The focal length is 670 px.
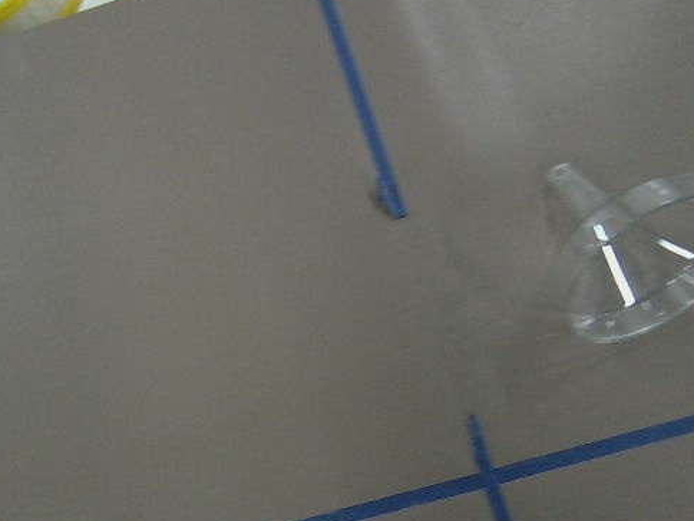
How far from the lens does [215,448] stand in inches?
16.72

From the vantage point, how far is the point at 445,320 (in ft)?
1.418

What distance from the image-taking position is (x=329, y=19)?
480 mm

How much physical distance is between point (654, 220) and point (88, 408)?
0.390 m

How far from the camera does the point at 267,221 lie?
45.3cm

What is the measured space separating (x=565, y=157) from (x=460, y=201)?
74 millimetres

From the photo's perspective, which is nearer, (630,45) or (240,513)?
(240,513)

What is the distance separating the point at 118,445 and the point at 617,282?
339 millimetres

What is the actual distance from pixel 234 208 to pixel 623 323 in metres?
0.262

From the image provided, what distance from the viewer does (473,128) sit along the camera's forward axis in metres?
0.458

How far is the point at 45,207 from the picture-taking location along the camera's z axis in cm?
46.6

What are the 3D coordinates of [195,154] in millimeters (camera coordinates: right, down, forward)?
(-106, -74, 467)

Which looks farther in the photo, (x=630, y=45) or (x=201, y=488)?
(x=630, y=45)

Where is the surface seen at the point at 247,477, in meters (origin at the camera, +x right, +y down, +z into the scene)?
(-0.064, 0.139, 0.420)

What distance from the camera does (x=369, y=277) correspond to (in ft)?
1.447

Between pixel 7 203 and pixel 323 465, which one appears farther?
pixel 7 203

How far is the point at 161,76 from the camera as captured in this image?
480 mm

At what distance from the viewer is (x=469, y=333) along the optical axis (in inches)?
16.91

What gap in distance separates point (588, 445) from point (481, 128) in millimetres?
214

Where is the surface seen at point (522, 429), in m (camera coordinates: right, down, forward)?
(0.108, 0.105, 0.415)

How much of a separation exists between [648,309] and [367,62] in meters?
0.246
